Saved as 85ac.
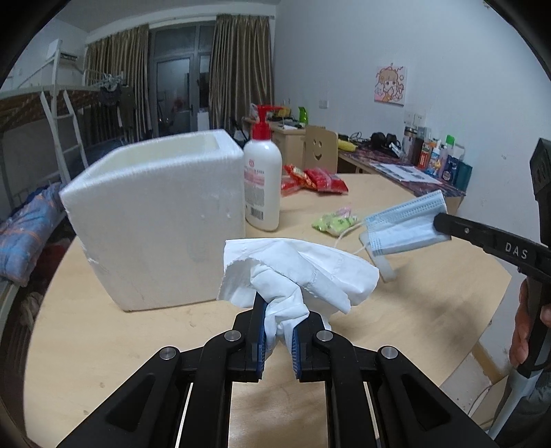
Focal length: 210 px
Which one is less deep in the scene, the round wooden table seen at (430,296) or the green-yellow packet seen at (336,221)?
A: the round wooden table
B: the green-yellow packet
A
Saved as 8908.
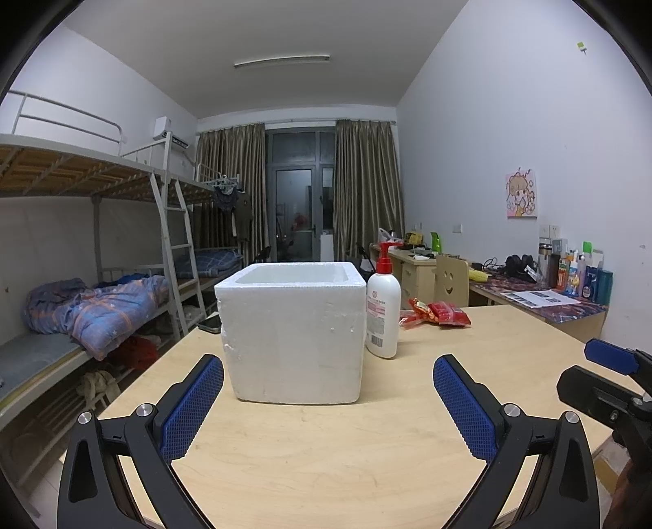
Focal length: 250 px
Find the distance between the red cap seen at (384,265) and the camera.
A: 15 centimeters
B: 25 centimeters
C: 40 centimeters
C
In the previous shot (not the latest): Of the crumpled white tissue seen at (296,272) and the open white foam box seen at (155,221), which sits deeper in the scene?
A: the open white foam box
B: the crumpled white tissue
A
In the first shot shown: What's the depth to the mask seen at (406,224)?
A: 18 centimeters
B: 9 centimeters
A
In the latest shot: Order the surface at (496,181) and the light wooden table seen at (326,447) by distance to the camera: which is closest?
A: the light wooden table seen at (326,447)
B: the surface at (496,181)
A
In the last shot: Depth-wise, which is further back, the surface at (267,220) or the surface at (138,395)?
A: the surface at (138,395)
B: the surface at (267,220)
B
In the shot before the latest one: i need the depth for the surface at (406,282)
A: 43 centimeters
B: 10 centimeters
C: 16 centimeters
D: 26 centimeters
D
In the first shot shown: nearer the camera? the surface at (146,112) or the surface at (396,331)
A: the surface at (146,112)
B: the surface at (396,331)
B
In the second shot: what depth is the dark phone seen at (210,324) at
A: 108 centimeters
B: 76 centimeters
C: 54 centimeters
C
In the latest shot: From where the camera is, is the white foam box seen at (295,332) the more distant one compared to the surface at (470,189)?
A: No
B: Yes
A
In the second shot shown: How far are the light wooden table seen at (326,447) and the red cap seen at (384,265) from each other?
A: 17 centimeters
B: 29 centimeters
B
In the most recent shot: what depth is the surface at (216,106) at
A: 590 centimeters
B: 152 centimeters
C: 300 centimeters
C
